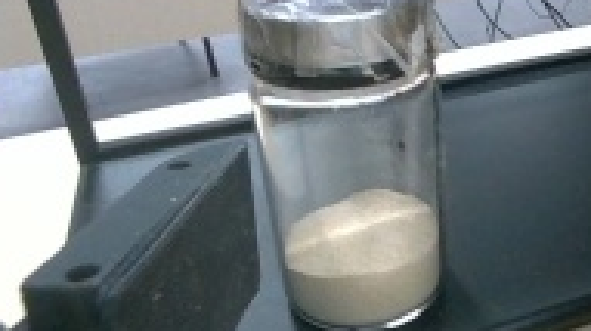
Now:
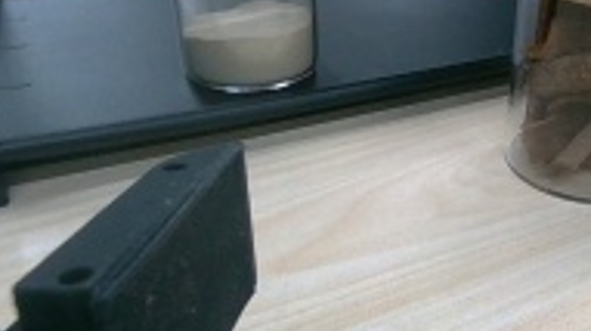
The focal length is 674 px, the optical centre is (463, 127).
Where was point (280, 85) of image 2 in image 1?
[402, 320]
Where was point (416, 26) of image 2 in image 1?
[561, 196]
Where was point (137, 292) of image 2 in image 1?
on the gripper
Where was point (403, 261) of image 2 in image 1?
out of view
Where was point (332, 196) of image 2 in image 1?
out of view
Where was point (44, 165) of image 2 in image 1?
out of view
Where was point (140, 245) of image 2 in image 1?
on the gripper
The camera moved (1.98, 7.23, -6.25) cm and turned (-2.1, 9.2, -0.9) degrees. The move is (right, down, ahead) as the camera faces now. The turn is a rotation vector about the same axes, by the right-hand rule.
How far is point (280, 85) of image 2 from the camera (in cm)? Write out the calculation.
Match in image 1: (402, 320)
Lens distortion: small
With the camera's turn undone = (402, 320) rotated by (2.1, -9.2, 0.9) degrees = (289, 297)
Disparity in y = 297 - 85 = 212 px
Pixels from centre = 297 - 127 = 170 px
Depth = (focal length × move down - pixels from centre × move ahead) / disparity = (674 × 7.23 - 170 × (-6.25)) / 212 = (4873.02 - (-1062.5)) / 212 = 5935.52 / 212 = 28.0 cm
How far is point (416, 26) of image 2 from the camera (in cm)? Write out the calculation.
Match in image 1: (561, 196)
Lens distortion: small
With the camera's turn undone = (561, 196) rotated by (2.1, -9.2, 0.9) degrees = (451, 171)
Disparity in y = 171 - 26 = 145 px
Pixels from centre = 171 - 127 = 44 px
Depth = (focal length × move down - pixels from centre × move ahead) / disparity = (674 × 7.23 - 44 × (-6.25)) / 145 = (4873.02 - (-275)) / 145 = 5148.02 / 145 = 35.5 cm
